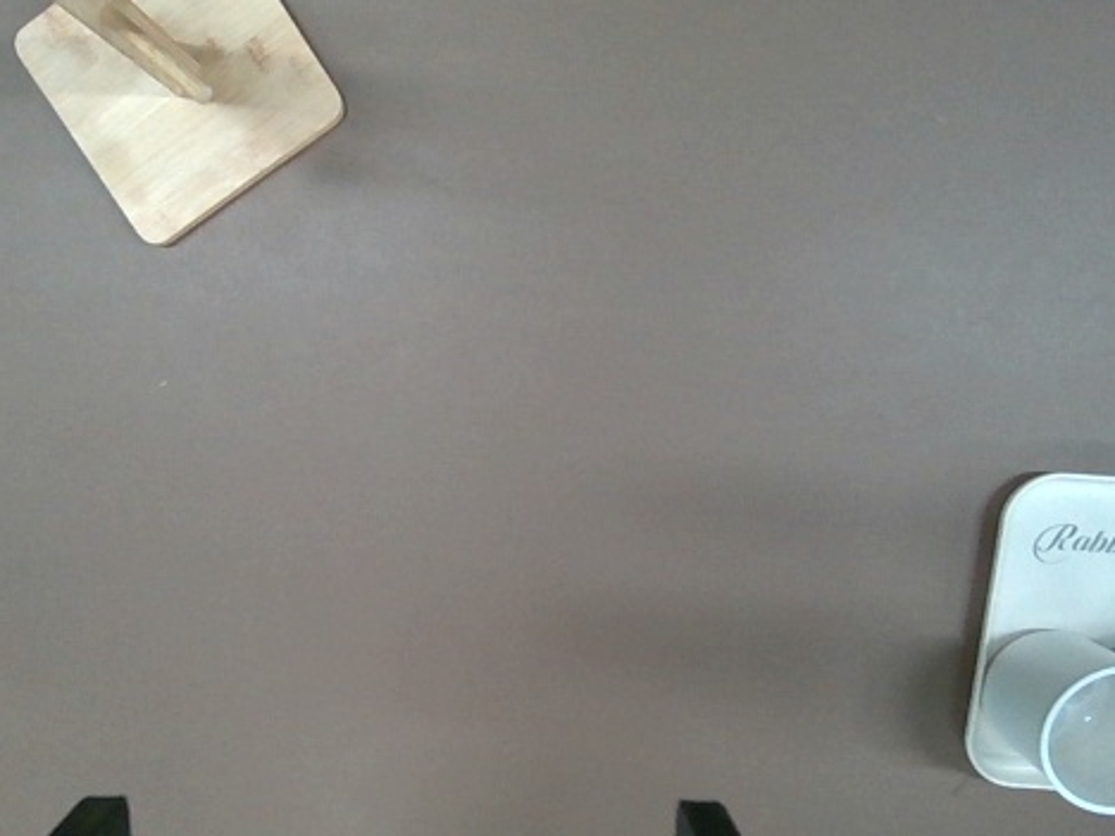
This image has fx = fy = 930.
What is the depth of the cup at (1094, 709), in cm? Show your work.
Actual span: about 10.1 cm
Edges: (1083, 809), (1102, 645)
Span in the image = sqrt((1102 - 1083)^2 + (809 - 645)^2) = 165 px
Distance from the camera = focal length * actual span / span in the image = 930 * 10.1 / 165 = 56.9 cm
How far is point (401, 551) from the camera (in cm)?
64.4
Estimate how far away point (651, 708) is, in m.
0.65
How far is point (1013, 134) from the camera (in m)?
0.58
